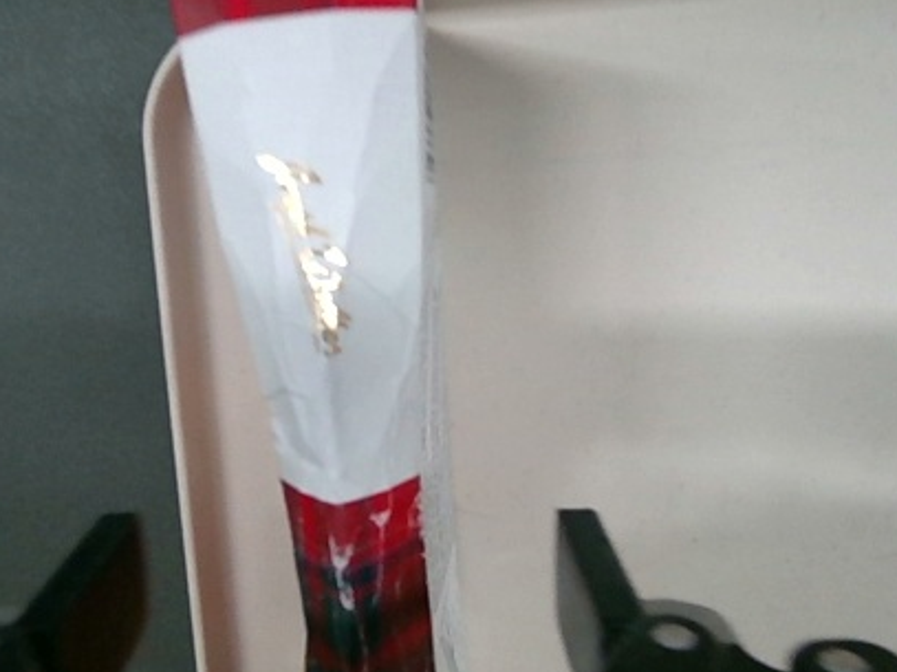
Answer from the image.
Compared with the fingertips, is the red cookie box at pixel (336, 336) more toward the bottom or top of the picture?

The red cookie box at pixel (336, 336) is closer to the top edge than the fingertips.

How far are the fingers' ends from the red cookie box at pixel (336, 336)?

It's 0.052 m.

